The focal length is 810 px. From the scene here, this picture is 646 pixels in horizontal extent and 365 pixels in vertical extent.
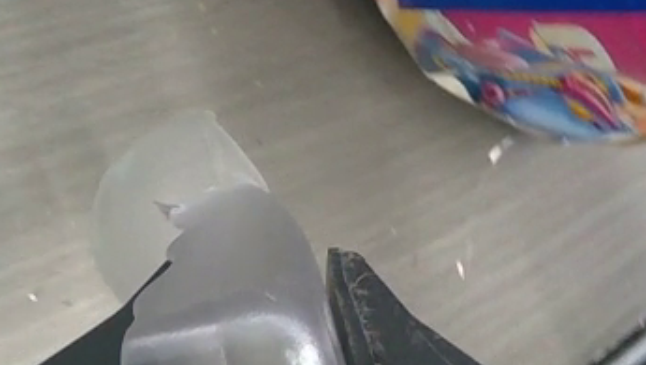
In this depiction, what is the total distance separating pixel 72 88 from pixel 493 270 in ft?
0.907

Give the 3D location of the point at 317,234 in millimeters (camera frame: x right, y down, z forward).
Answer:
(-4, 27, 429)

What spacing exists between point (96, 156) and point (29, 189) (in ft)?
0.116

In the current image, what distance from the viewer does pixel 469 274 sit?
49.0cm

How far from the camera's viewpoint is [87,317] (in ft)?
1.136

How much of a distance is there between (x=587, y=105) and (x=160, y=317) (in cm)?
32.5

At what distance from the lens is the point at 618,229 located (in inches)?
23.21

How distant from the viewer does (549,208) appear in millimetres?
547

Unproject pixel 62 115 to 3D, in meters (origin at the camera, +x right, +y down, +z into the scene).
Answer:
(-0.117, -0.030, 0.357)

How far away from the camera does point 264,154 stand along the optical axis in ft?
1.376

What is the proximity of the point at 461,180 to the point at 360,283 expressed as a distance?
38.9 cm

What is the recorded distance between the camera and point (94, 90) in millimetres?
369

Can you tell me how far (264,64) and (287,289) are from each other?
0.342 m

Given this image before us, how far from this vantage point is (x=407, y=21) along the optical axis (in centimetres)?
41.8

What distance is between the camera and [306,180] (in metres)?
0.432

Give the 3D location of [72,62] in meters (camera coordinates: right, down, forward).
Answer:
(-0.116, -0.055, 0.364)

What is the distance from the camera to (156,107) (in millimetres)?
387

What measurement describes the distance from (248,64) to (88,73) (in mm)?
89
